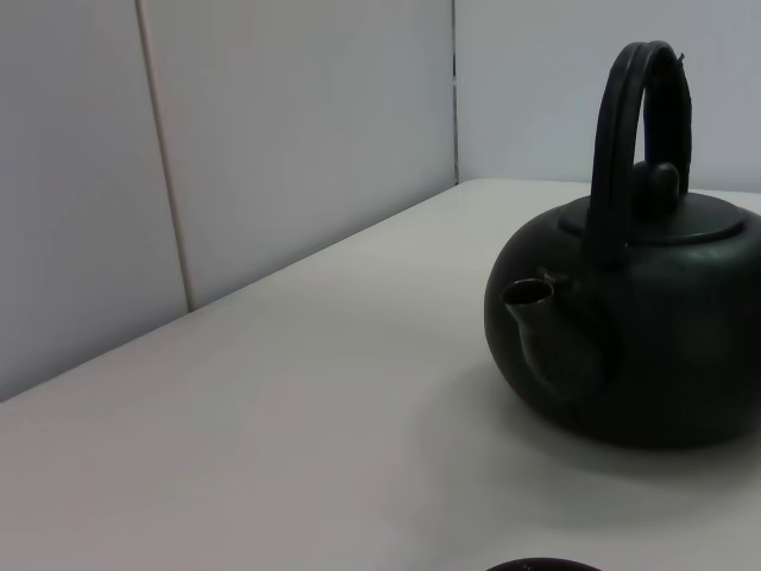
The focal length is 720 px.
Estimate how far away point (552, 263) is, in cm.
28.6
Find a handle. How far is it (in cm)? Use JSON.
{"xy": [651, 66], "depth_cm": 28.7}
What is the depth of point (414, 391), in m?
0.358
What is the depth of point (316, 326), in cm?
44.3
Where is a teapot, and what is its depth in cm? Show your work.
Position in the image: (622, 306)
Edge pixels: (623, 51), (623, 444)
Size in pixels = 444 − 51 = 393 px
Physical size ≈ 15.2 cm
Depth = focal length × physical size ÷ size in pixels = 720 × 15.2 ÷ 393 = 27.8 cm
